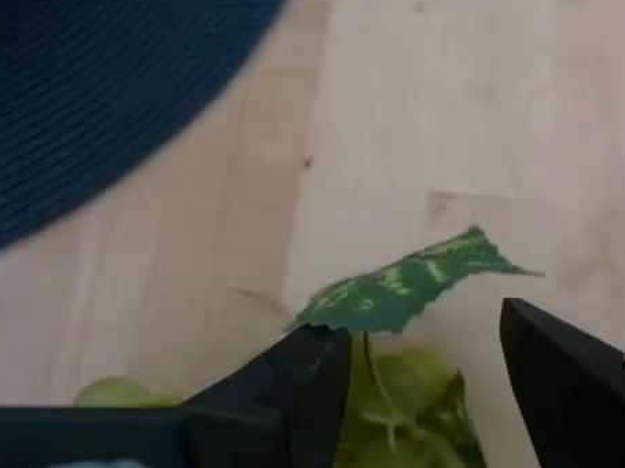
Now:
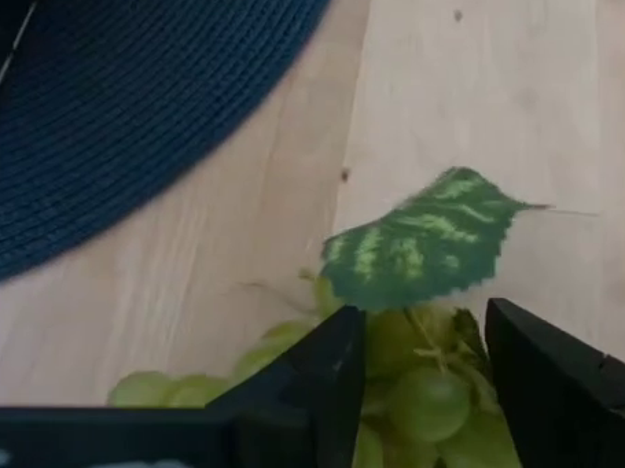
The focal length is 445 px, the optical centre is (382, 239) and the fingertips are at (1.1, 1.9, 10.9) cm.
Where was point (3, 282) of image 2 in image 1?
out of view
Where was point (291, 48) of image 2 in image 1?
[254, 34]
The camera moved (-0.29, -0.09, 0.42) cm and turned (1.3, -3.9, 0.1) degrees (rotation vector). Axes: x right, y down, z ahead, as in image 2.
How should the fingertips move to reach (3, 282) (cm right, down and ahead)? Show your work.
Match in image 1: out of view, so can't triangulate
Estimated depth ≈ 15.8 cm
Right of the camera ≈ -13.7 cm
Down from the camera ≈ 1.5 cm
From the fingertips = (right, down, depth) − fingertips = (-13.7, 1.5, 15.8) − (1.1, 1.9, 10.9) = (-14.8, -0.4, 4.9) cm
Between the fingers? no
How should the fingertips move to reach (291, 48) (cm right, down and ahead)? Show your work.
Match in image 1: (254, 34)
Lens distortion: small
Without the rotation = (254, 34) rotated by (-1.3, 3.9, -0.1) degrees = (287, 50)
Shift in x = 287 − 291 = -4 px, too small to triangulate
Estimated depth ≈ 17.9 cm
Right of the camera = (x − centre x) × depth / focal length = (291 − 382) × 17.9 / 445 = -3.7 cm
Down from the camera = (y − centre y) × depth / focal length = (48 − 239) × 17.9 / 445 = -7.7 cm
From the fingertips = (right, down, depth) − fingertips = (-3.7, -7.7, 17.9) − (1.1, 1.9, 10.9) = (-4.8, -9.6, 7.0) cm
Between the fingers? no
